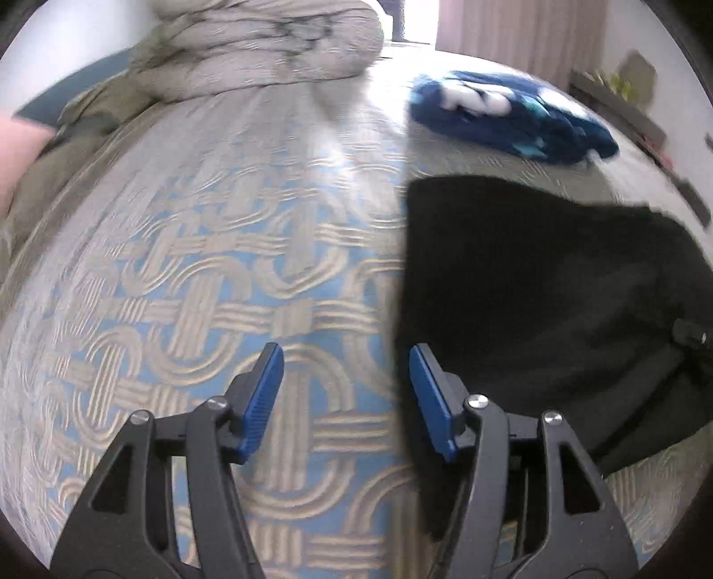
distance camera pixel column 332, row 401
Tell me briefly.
Looks like 118 mm.
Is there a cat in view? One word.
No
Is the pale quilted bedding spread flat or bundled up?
It is bundled up.
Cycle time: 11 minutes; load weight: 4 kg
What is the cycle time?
11 minutes
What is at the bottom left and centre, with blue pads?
The gripper's two fingers
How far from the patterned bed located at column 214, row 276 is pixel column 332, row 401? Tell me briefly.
roughly 108 mm
